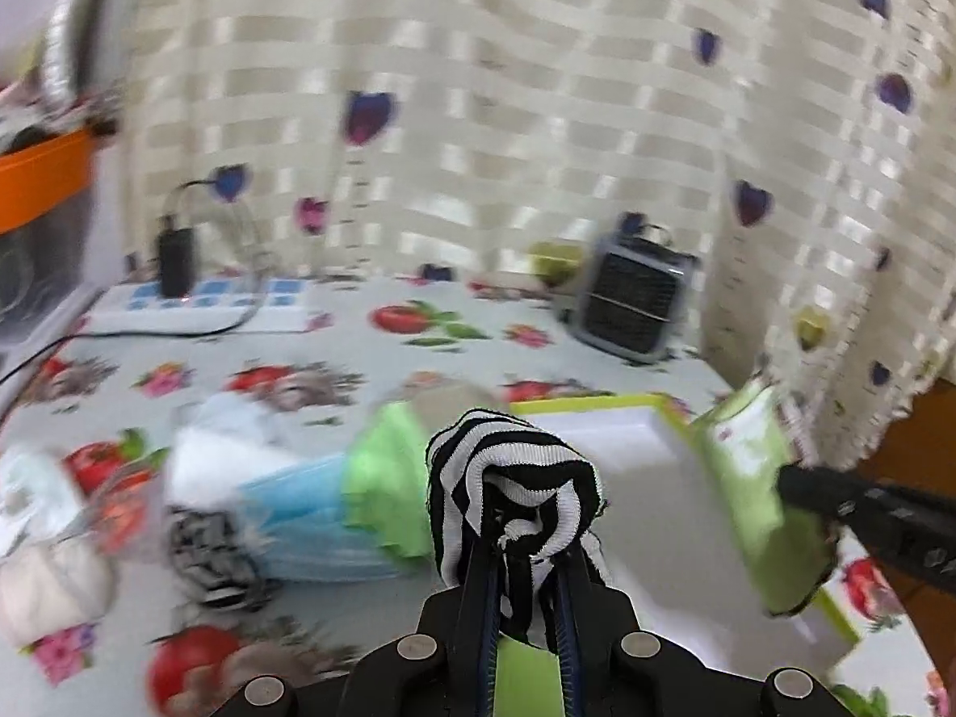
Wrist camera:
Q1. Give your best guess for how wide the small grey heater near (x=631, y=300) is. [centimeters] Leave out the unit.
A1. 11.8

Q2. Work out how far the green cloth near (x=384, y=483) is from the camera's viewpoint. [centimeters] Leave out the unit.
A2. 28.0

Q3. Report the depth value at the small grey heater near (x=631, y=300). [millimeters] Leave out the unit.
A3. 525

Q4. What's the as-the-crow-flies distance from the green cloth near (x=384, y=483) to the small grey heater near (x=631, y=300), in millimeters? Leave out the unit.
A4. 358

